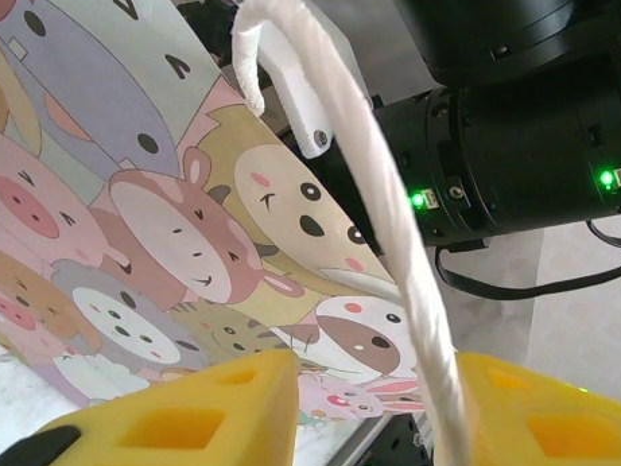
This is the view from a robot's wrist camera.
Do you know how far the fingertips are from the cartoon-animal bag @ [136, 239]? Roughly is fine. Reply in plain English.
Answer: Distance is 4 in.
